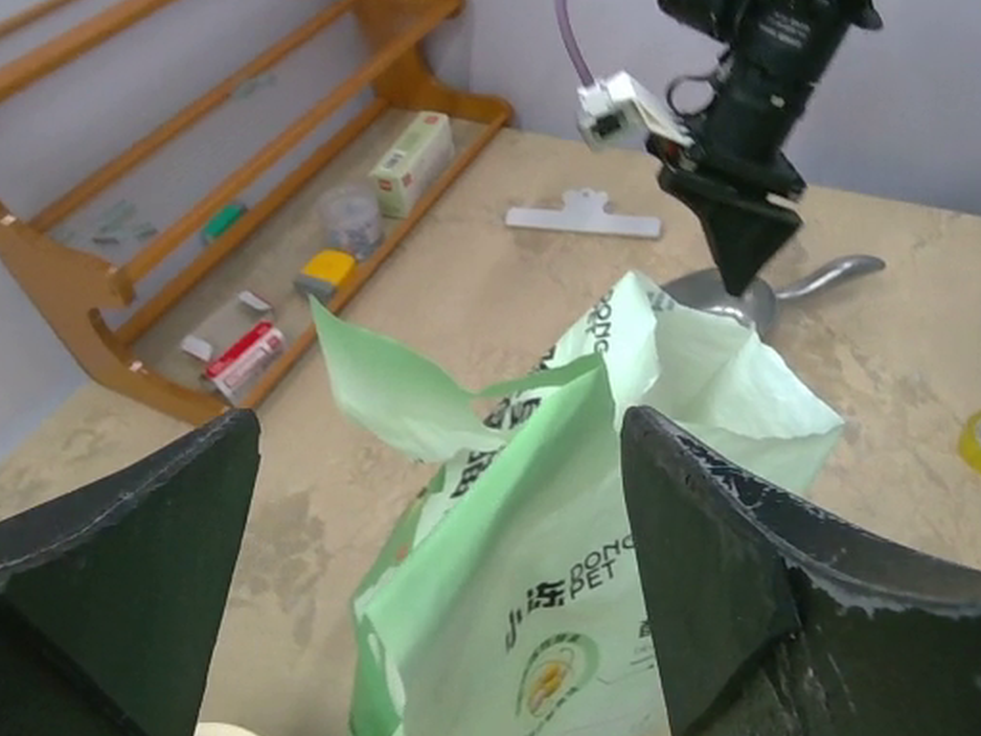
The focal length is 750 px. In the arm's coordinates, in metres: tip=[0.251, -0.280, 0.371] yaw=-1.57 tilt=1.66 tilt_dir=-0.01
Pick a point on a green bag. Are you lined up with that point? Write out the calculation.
Green bag: pixel (501, 627)
Where the gripper would land if lowered vertically: (532, 730)
Error right in the picture ≈ -0.003 m
Error up in the picture ≈ 0.013 m
Picture right, in the arm's axes = (cos(yaw), sin(yaw)) = (cos(-1.57), sin(-1.57)) = (0.001, -1.000)
Picture up, in the arm's axes = (-sin(yaw), cos(yaw)) = (1.000, 0.001)
Move = error right × picture right + error up × picture up = -0.003 × (0.001, -1.000) + 0.013 × (1.000, 0.001) = (0.013, 0.003) m
Target = tip + move = (0.251, -0.280) + (0.013, 0.003) = (0.264, -0.277) m
Distance to move = √(0.013² + 0.003²) = 0.013 m
Lined up (within 0.02 m)? 0.013 < 0.02, so yes
